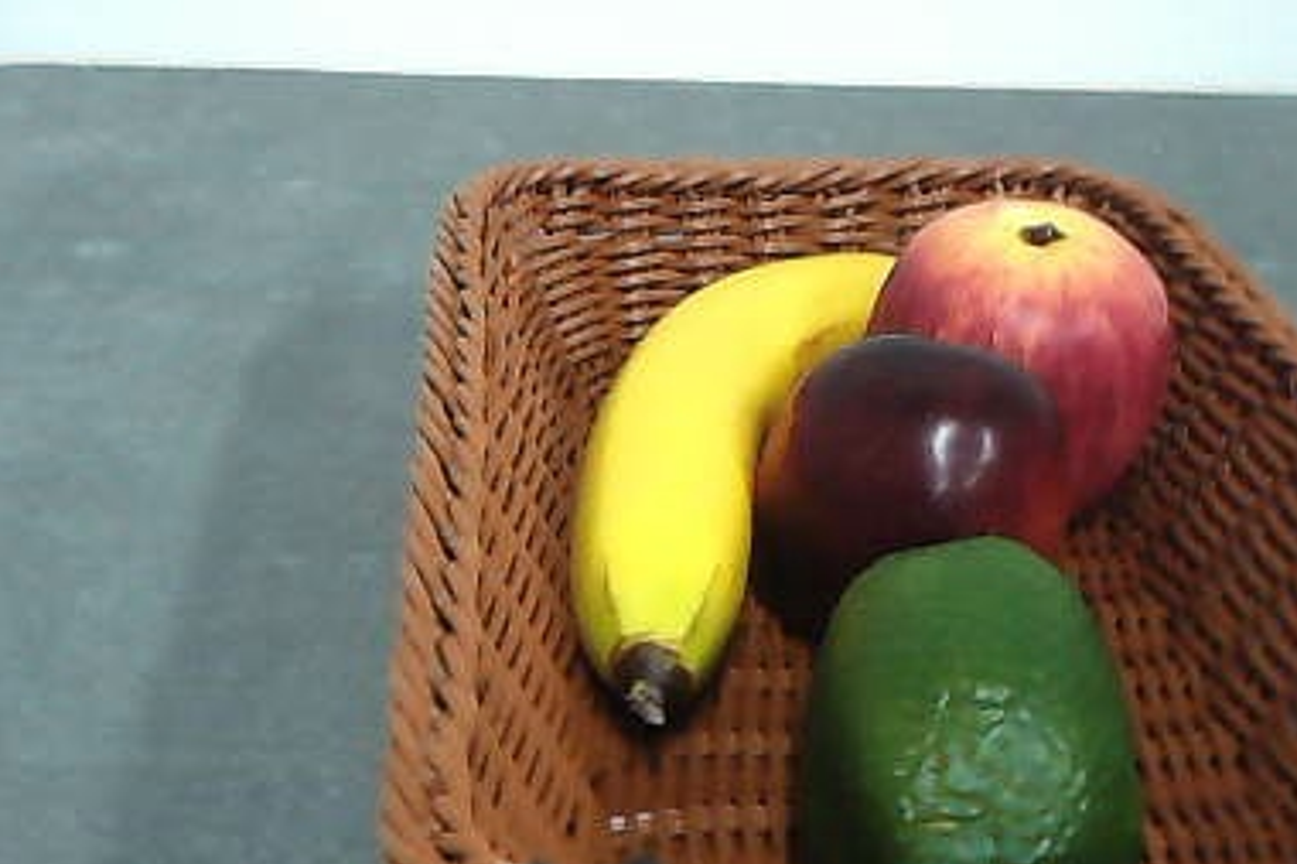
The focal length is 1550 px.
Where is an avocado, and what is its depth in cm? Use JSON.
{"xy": [974, 729], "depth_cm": 23.6}
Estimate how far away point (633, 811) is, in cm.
28.9
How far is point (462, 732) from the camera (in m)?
0.223
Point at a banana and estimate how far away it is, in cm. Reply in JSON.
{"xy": [687, 466], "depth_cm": 32.1}
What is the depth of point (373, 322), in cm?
48.7
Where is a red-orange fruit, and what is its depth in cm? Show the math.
Position in the image: (1049, 309)
Opposite edges: (935, 219), (1148, 436)
Size in the image = √((1148 - 935)² + (436 - 219)²) = 304 px
Physical size ≈ 6.9 cm
Depth = focal length · physical size / size in the image = 1550 · 6.9 / 304 = 35.2 cm
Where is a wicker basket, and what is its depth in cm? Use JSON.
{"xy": [496, 746], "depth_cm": 23.8}
